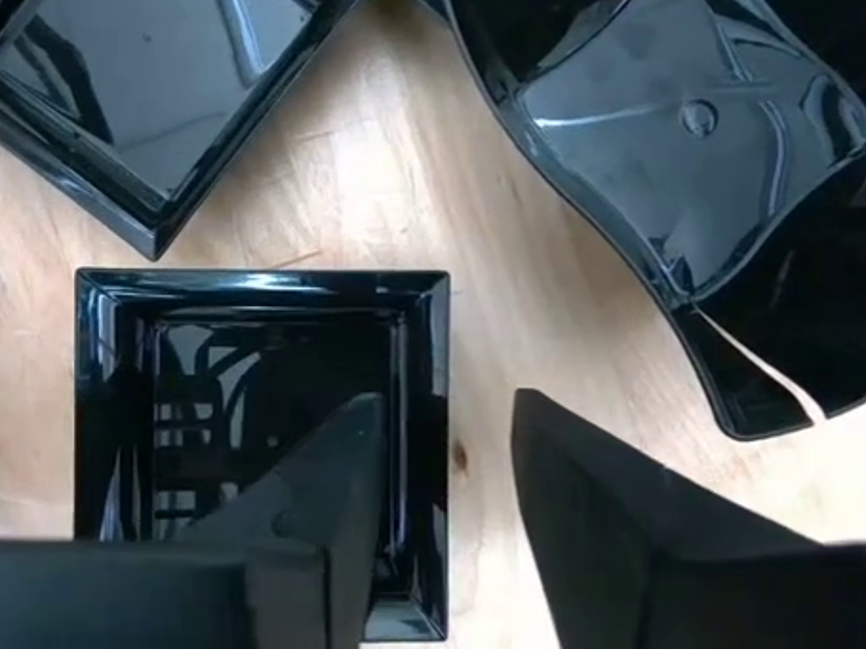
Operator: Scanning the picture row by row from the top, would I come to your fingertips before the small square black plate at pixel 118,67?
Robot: no
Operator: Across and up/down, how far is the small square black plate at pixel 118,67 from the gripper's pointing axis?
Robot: left: 6.0 cm and up: 5.8 cm
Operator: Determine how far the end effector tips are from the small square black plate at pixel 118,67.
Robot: 8.7 cm
